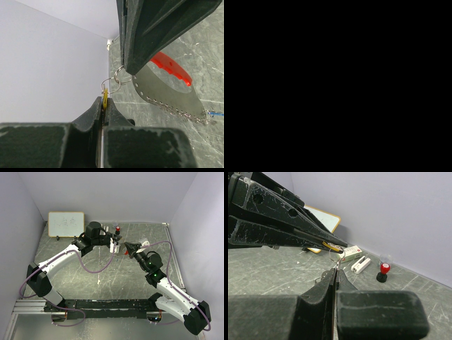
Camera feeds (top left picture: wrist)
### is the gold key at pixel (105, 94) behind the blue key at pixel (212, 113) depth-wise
No.

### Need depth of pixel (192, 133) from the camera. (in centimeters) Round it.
Around 35 centimeters.

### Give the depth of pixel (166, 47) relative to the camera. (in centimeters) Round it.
Around 46 centimeters.

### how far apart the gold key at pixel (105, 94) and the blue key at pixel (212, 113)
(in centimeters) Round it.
Around 32 centimeters.

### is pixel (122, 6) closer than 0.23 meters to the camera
Yes.

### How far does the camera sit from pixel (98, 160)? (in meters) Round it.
Around 0.08 meters.

